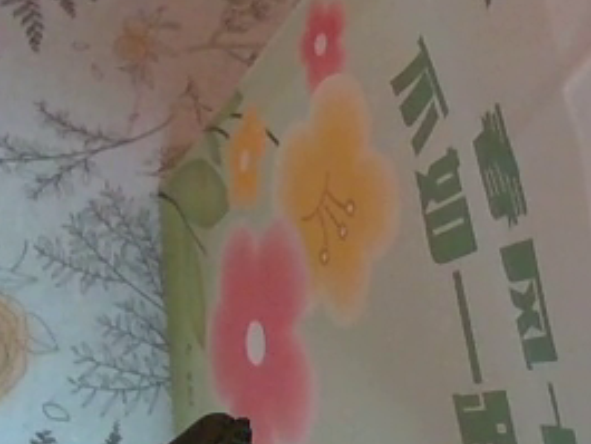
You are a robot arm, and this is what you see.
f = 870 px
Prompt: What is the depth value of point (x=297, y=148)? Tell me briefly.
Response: Roughly 23.3 cm from the viewpoint.

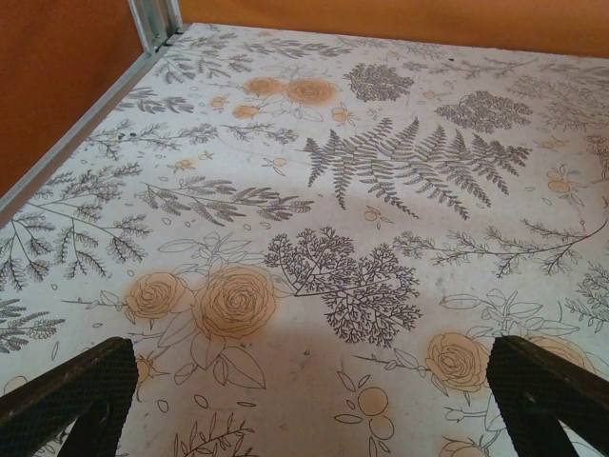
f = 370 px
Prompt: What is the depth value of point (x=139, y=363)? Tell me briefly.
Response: Roughly 16.2 cm from the viewpoint.

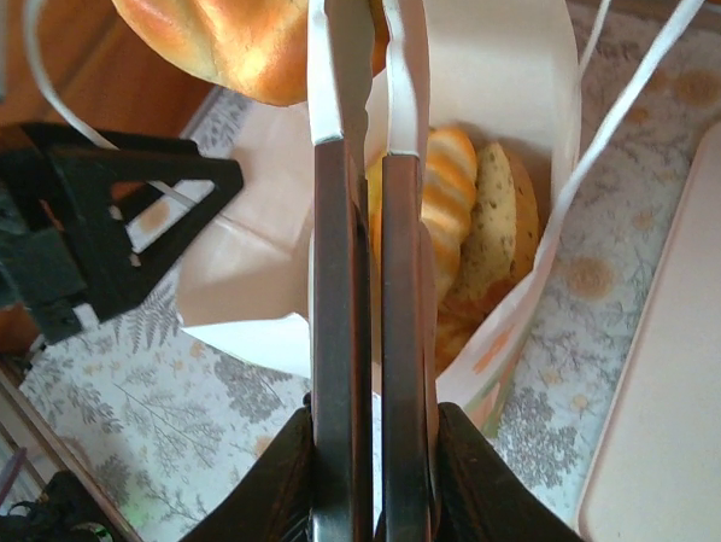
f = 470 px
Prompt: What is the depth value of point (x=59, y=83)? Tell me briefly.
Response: Roughly 53.2 cm from the viewpoint.

